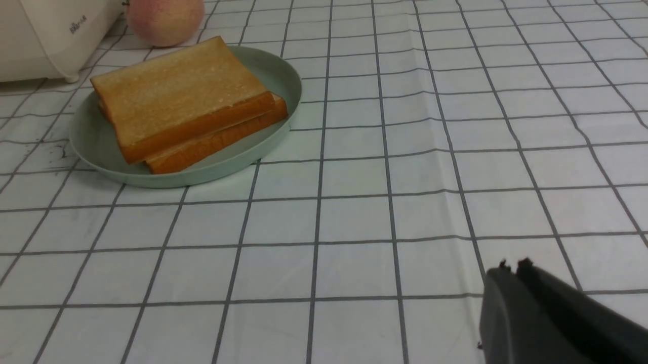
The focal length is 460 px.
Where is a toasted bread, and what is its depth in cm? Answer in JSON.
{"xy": [183, 95], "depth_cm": 34.6}
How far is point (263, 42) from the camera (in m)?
0.480
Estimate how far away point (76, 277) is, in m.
0.277
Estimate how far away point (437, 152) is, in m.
0.327
